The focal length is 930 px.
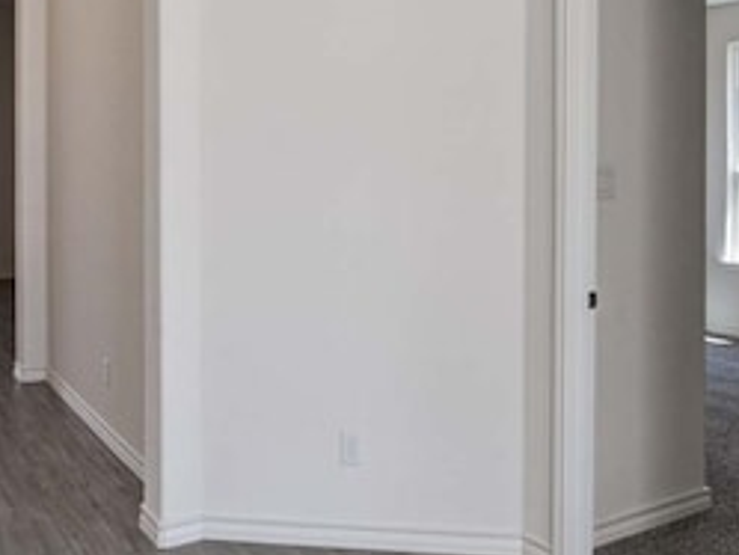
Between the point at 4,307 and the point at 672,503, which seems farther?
the point at 4,307

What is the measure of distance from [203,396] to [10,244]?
27.5 feet

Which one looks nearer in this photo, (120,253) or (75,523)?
(75,523)

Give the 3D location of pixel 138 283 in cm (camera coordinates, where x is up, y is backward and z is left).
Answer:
(-1, -412, 99)

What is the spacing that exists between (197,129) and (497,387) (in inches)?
54.0

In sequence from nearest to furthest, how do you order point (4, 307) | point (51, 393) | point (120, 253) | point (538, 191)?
point (538, 191) → point (120, 253) → point (51, 393) → point (4, 307)

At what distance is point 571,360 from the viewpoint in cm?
299

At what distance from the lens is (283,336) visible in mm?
3349

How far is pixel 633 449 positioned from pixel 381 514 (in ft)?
3.15

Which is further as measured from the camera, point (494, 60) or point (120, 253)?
point (120, 253)

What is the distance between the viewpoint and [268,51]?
323 cm

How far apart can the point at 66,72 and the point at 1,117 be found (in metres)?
6.06

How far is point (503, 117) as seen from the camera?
307 centimetres

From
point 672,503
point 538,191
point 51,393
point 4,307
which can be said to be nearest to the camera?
point 538,191

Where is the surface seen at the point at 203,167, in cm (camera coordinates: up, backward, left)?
(40, -331, 58)

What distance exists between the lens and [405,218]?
319 cm

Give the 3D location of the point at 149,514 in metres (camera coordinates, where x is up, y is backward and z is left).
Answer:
(-0.83, -3.50, 0.77)

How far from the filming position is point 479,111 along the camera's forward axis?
10.1 ft

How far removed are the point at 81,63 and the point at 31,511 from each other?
7.54 ft

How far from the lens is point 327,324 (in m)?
3.31

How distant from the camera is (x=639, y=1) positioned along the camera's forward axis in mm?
3291

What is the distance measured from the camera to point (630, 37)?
3.29m

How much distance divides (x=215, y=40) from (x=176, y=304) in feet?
3.08
